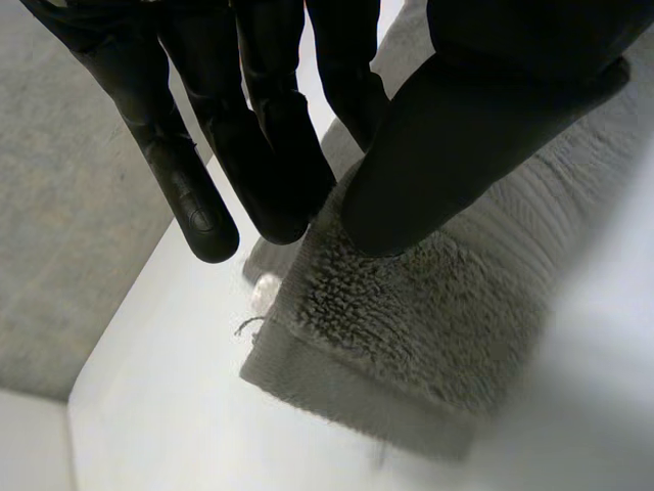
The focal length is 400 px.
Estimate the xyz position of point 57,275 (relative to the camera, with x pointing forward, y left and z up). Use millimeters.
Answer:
(606, 412, -41)

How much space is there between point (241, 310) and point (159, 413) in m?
0.14

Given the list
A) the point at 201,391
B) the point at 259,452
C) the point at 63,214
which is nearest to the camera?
the point at 259,452

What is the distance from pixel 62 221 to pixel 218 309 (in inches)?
13.62

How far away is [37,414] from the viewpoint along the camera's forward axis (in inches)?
22.38

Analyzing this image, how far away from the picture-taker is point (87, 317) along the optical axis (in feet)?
2.10

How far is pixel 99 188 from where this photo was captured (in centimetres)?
61.7

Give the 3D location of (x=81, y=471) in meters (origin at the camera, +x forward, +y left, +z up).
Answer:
(0.476, 0.296, -0.266)

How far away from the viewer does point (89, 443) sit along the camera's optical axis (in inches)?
19.49

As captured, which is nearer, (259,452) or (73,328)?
(259,452)

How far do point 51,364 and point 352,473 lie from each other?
0.59 meters

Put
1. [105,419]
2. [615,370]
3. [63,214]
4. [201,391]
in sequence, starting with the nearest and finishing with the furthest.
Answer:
[615,370]
[201,391]
[105,419]
[63,214]

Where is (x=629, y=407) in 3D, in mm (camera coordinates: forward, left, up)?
(165, -126, -66)

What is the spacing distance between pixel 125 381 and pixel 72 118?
1.262ft

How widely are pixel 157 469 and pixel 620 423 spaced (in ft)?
1.20

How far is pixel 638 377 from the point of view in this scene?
16.8cm

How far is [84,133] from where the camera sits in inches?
23.31

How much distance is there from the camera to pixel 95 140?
60.2 centimetres

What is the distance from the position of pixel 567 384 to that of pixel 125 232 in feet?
2.12

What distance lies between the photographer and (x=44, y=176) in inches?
22.60

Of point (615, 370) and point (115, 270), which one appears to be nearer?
point (615, 370)

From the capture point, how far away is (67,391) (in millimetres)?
638

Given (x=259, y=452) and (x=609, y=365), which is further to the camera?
(x=259, y=452)
